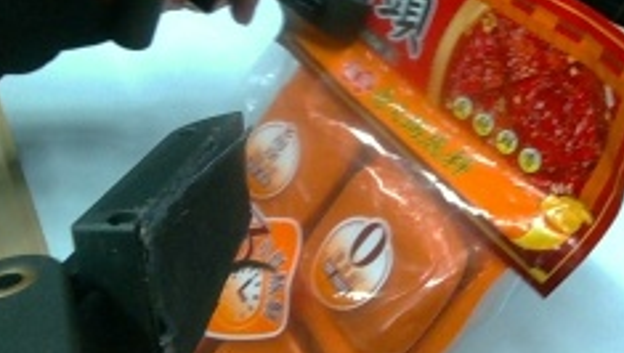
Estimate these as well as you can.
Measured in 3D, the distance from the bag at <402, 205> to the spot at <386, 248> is 1.7 centimeters.
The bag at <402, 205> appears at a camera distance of 22.2 centimeters.
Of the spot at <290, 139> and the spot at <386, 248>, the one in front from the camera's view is the spot at <386, 248>.
